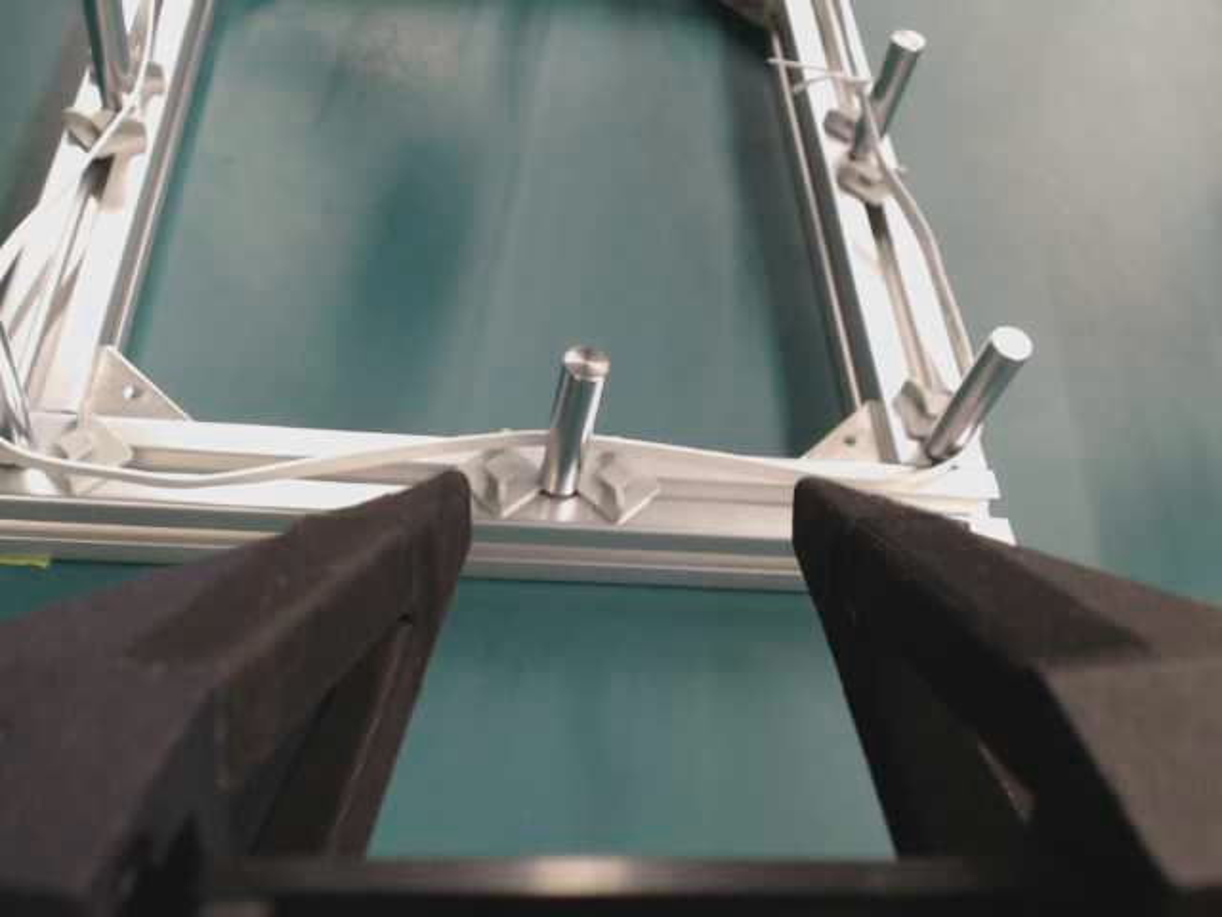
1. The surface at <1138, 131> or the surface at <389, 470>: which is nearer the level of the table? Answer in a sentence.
It's the surface at <1138, 131>.
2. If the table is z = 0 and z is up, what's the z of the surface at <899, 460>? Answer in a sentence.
It's 1.1 in up.
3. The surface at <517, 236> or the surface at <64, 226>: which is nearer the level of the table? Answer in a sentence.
The surface at <517, 236> is lower.
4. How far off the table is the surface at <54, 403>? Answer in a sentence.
It's 1.0 in up.
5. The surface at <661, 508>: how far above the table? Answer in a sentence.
Its height is 1.1 in.
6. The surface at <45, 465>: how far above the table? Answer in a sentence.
Its height is 1.3 in.
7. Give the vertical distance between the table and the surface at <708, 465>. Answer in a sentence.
It's 1.2 in up.
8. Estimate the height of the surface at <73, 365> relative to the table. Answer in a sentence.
Its height is 1.0 in.
